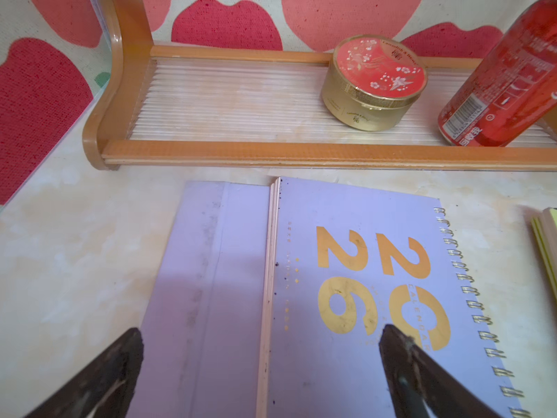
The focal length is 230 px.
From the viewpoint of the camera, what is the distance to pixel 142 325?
0.137 meters

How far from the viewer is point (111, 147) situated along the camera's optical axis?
180mm

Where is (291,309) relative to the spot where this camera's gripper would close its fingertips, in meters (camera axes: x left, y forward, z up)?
(-0.016, 0.046, -0.007)

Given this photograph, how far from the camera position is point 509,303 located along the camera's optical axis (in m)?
0.179

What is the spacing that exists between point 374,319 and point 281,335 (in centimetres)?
5.6

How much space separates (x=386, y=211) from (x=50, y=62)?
39.0 centimetres

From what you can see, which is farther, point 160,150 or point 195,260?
point 160,150

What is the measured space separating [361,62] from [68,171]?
0.977 feet

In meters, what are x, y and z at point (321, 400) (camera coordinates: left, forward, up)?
(-0.021, 0.121, -0.090)

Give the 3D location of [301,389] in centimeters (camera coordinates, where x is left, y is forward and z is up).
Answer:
(-1.1, 12.3, -8.6)

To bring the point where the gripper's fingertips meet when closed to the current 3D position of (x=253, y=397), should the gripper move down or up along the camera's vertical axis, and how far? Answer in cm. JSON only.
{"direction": "down", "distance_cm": 4.2}

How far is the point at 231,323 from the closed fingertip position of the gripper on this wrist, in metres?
0.054

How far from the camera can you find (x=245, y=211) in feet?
0.621

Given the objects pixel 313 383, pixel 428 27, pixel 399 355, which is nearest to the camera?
pixel 399 355

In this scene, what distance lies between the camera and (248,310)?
0.148 m

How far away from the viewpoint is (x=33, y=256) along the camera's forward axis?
5.87 inches

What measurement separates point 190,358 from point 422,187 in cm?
23.0

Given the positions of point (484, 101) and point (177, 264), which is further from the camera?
point (484, 101)

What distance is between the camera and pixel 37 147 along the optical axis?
242mm

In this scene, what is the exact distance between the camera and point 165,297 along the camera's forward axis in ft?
0.480

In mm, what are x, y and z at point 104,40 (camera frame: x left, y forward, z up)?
(266, 328, 241)

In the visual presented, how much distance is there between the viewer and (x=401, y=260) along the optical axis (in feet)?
0.558

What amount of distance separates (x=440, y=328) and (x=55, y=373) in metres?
0.221

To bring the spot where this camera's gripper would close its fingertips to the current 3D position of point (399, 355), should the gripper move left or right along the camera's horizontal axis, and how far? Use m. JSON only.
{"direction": "right", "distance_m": 0.050}

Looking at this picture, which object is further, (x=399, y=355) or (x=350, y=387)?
(x=350, y=387)

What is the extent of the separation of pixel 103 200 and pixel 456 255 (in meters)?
0.272

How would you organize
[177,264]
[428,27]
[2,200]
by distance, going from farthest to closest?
1. [428,27]
2. [2,200]
3. [177,264]
